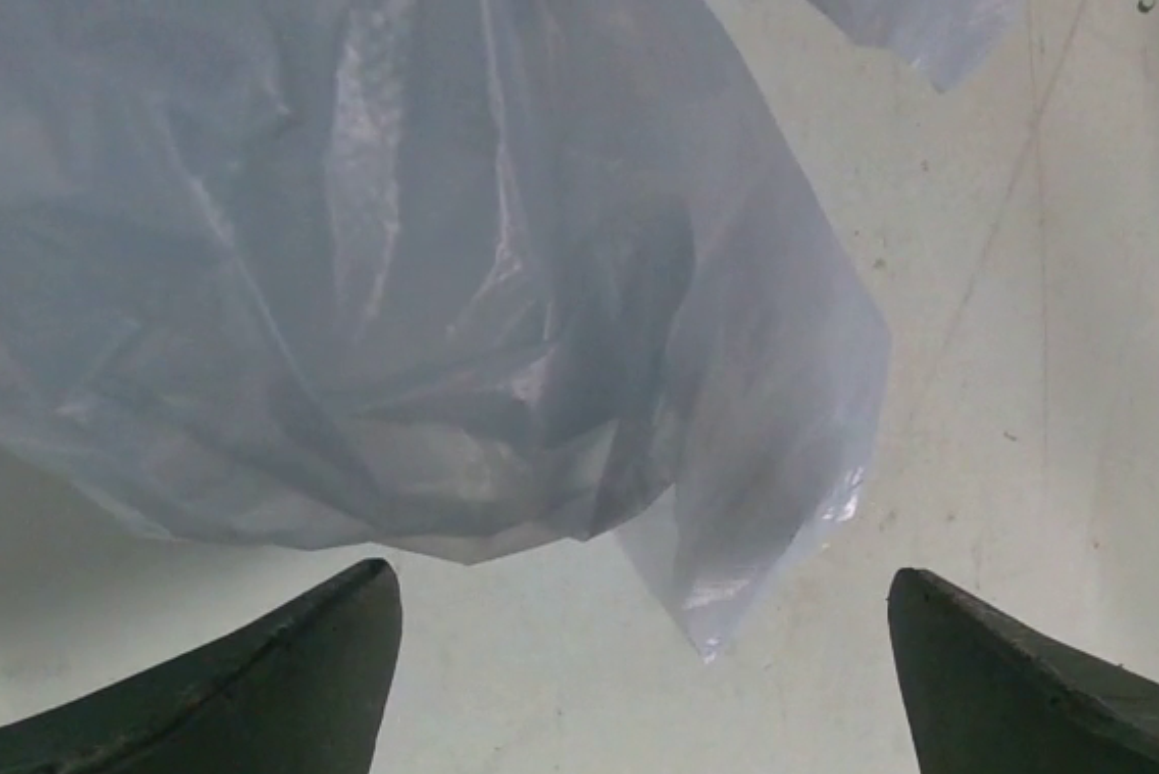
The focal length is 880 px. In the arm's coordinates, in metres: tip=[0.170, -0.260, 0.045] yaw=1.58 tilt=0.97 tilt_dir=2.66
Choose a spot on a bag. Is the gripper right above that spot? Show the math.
Bag: pixel (351, 262)
Spot straight below the gripper: (531, 566)
Offset right in the picture ≈ -0.036 m
Offset up in the picture ≈ 0.058 m
Picture right, in the arm's axes = (cos(yaw), sin(yaw)) = (cos(1.58), sin(1.58)) = (-0.009, 1.000)
Picture up, in the arm's axes = (-sin(yaw), cos(yaw)) = (-1.000, -0.009)
Move = offset right × picture right + offset up × picture up = -0.036 × (-0.009, 1.000) + 0.058 × (-1.000, -0.009) = (-0.058, -0.037) m
Goal = tip + move = (0.170, -0.260) + (-0.058, -0.037) = (0.112, -0.297) m
Distance to move = √((-0.058)² + (-0.037)²) = 0.069 m
Lined up (within 0.02 m)? 0.069 ≥ 0.02, so no
